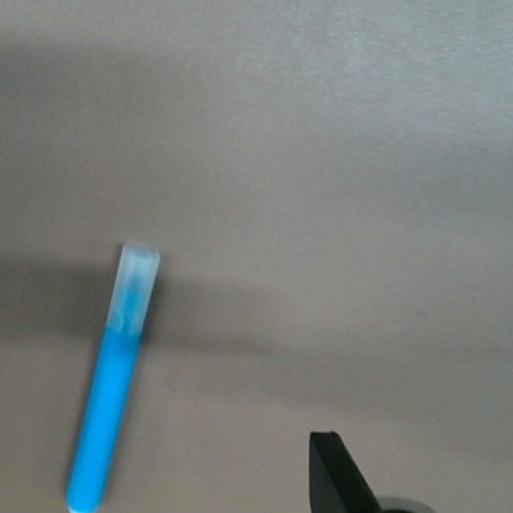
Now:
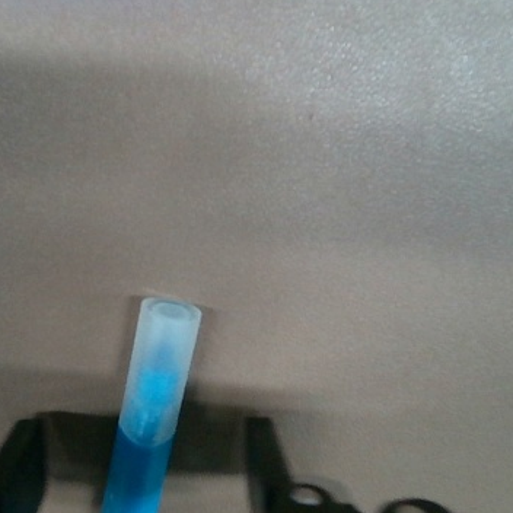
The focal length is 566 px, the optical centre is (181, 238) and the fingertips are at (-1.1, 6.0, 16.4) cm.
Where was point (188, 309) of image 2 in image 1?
[152, 253]
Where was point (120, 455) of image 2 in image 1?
[106, 341]
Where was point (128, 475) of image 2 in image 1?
[112, 352]
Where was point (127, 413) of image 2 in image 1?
[111, 317]
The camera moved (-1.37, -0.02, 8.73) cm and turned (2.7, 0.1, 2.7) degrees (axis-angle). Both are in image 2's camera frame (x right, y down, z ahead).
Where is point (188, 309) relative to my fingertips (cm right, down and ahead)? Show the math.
Match in image 1: (152, 253)
Lens distortion: small
Without the rotation = (152, 253) rotated by (-2.7, -0.1, -2.7) degrees = (152, 281)
Parallax in x = 152 - 188 = -36 px
Pixels from centre = 152 - 181 = -29 px
Depth = (focal length × move right - pixels from centre × move ahead) / parallax = (566 × (-1.37) - (-29) × 8.73) / (-36) = (-775.42 - (-253.17)) / (-36) = -522.25 / (-36) = 14.5 cm
Right of the camera = (x - centre x) × depth / focal length = (188 - 181) × 14.5 / 566 = 0.2 cm
Down from the camera = (y - centre y) × depth / focal length = (309 - 238) × 14.5 / 566 = 1.8 cm
From the fingertips = (right, down, depth) - fingertips = (0.2, 1.8, 14.5) - (-1.1, 6.0, 16.4) = (1.3, -4.2, -1.9) cm
Between the fingers? no
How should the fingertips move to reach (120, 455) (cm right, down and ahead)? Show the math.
Match in image 1: (106, 341)
Lens distortion: small
Without the rotation = (106, 341) rotated by (-2.7, -0.1, -2.7) degrees = (110, 372)
Parallax in y = 372 - 455 = -83 px
Pixels from centre = 372 - 238 = 134 px
Depth = (focal length × move down - pixels from centre × move ahead) / parallax = (566 × (-0.02) - 134 × 8.73) / (-83) = (-11.32 - 1169.82) / (-83) = -1181.14 / (-83) = 14.2 cm
Right of the camera = (x - centre x) × depth / focal length = (120 - 181) × 14.2 / 566 = -1.5 cm
Down from the camera = (y - centre y) × depth / focal length = (455 - 238) × 14.2 / 566 = 5.4 cm
From the fingertips = (right, down, depth) - fingertips = (-1.5, 5.4, 14.2) - (-1.1, 6.0, 16.4) = (-0.4, -0.6, -2.2) cm
Between the fingers? yes
